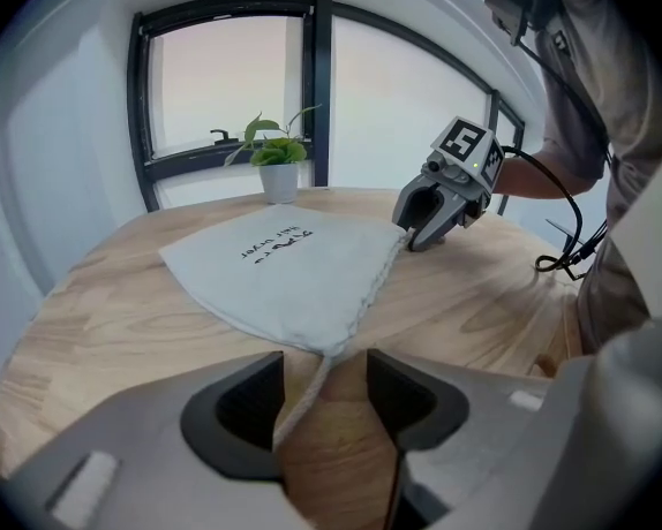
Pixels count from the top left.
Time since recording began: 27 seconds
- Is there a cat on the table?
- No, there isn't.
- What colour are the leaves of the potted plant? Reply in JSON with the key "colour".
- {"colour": "green"}
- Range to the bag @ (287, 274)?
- 171 millimeters
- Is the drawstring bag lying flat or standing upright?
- Lying flat
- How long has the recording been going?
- 27 seconds
